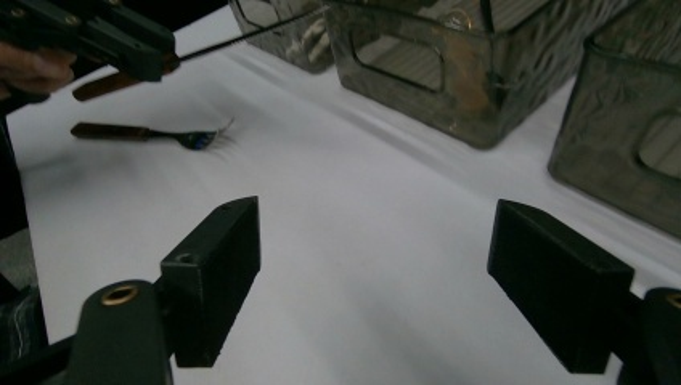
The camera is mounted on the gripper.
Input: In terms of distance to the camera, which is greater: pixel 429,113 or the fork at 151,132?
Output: The fork at 151,132
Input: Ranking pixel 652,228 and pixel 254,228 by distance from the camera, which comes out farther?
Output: Pixel 652,228
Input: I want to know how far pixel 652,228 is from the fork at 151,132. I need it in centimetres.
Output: 36.6 centimetres
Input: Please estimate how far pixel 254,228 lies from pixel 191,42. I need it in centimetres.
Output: 45.3 centimetres
